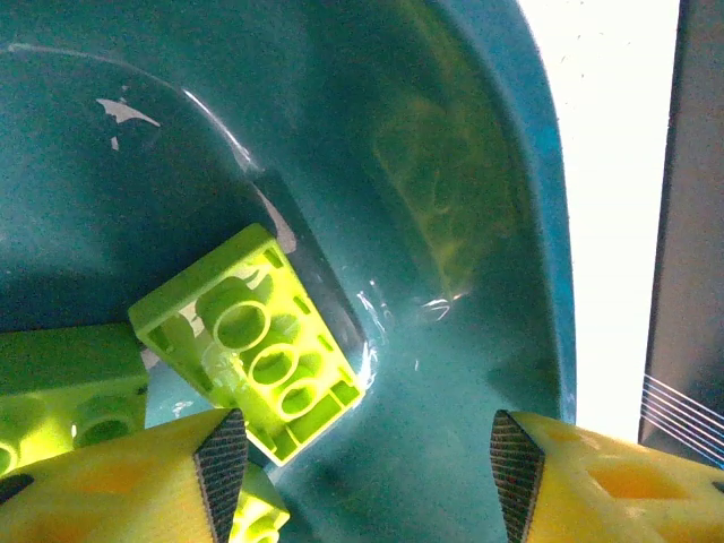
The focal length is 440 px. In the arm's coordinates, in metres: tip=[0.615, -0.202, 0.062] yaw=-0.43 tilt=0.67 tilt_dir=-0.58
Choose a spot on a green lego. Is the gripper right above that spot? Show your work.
Green lego: pixel (234, 322)
Spot straight below the gripper: (304, 363)
Offset right in the image ≈ -0.015 m
Offset up in the image ≈ 0.020 m
Image right, in the arm's axes = (cos(yaw), sin(yaw)) = (cos(-0.43), sin(-0.43)) = (0.909, -0.417)
Image up, in the arm's axes = (-sin(yaw), cos(yaw)) = (0.417, 0.909)
Move = offset right * image right + offset up * image up = -0.015 * (0.909, -0.417) + 0.020 * (0.417, 0.909) = (-0.005, 0.024) m
Target = tip + move = (0.615, -0.202) + (-0.005, 0.024) = (0.610, -0.178) m
Length of the move = sqrt((-0.005)^2 + 0.024^2) = 0.025 m
Lined up (within 0.02 m)? 0.025 >= 0.02, so no
